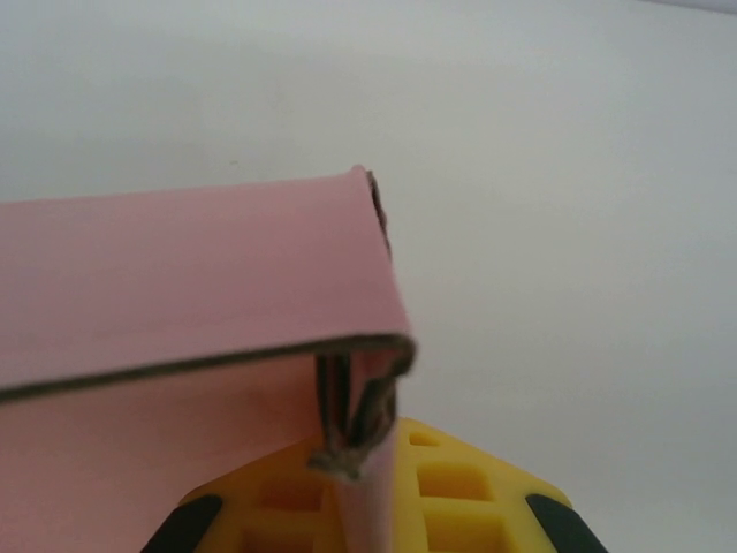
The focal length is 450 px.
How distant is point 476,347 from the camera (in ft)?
0.777

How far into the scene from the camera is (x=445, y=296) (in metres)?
0.247

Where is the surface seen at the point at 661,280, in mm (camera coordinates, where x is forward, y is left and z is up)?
(264, -172, -3)

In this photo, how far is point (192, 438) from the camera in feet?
0.417

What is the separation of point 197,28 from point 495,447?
0.326m

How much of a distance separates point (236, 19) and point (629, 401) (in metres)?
0.349

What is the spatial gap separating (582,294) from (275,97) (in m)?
0.225

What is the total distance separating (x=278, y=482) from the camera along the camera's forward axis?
71 millimetres

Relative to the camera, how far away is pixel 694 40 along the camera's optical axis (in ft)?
1.169

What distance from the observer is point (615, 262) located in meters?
0.266

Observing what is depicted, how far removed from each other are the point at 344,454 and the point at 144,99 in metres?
0.283

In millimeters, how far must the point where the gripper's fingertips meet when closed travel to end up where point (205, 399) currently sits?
58

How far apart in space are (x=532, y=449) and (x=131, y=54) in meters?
0.339

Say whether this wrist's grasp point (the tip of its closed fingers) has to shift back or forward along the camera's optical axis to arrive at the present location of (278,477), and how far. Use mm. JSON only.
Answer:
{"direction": "back", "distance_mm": 22}

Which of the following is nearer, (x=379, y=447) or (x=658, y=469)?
(x=379, y=447)

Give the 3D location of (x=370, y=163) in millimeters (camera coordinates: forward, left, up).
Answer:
(278, 1, 69)

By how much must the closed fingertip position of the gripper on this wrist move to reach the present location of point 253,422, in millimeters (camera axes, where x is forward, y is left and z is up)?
(35, 35, -6)

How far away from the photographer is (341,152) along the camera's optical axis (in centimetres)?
27.8

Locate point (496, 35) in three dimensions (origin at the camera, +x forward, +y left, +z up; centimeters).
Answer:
(33.7, -9.5, 18.2)

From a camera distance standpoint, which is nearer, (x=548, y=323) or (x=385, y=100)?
(x=548, y=323)

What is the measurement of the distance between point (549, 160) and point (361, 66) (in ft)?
0.470

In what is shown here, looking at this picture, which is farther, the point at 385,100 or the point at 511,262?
the point at 385,100

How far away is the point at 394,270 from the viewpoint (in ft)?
0.821

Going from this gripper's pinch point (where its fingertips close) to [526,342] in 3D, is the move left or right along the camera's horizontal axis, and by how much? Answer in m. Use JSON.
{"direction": "right", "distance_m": 0.082}

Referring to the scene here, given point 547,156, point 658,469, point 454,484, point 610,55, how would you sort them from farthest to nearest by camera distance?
point 610,55 → point 547,156 → point 658,469 → point 454,484

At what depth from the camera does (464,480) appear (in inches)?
2.82

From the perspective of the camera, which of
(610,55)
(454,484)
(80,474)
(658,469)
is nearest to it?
(454,484)
